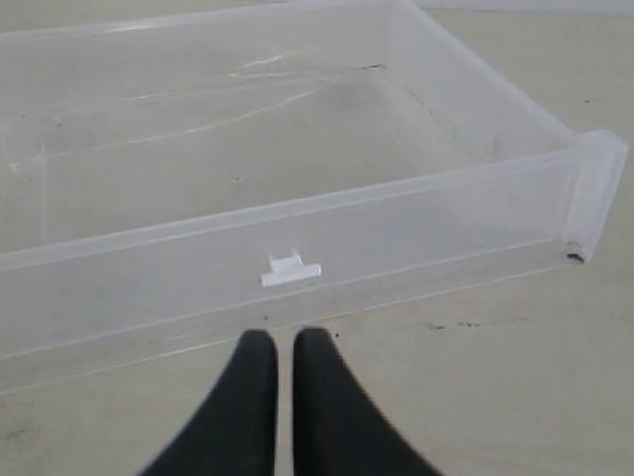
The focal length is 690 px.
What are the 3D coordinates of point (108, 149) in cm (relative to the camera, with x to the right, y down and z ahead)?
(-13.9, -5.9, 45.2)

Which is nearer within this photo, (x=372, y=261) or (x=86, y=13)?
(x=372, y=261)

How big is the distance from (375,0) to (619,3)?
10.63 inches

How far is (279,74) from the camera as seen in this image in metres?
0.532

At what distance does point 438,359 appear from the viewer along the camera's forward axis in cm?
32.9

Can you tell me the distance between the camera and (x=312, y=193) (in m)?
0.421

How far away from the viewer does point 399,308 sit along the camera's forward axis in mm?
352

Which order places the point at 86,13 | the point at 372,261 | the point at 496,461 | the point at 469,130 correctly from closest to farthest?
1. the point at 496,461
2. the point at 372,261
3. the point at 469,130
4. the point at 86,13

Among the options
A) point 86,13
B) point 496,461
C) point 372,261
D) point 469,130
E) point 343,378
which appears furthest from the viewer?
point 86,13

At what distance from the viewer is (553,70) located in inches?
21.74

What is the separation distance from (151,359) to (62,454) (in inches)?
2.20

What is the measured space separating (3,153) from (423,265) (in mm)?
281

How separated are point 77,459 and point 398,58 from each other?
1.176 ft

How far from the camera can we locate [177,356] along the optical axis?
32.5cm

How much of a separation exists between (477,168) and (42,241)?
23.8 cm

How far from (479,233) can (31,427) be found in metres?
0.228

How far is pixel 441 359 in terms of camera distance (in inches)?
12.98

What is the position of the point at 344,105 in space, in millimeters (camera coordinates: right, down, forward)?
(21, -97, 502)

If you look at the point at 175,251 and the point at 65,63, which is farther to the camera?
the point at 65,63

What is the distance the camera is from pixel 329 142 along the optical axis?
1.526ft

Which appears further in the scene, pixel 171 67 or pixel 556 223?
pixel 171 67

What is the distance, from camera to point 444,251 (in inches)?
14.12

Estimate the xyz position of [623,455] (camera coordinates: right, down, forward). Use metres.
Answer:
(0.125, 0.089, 0.297)
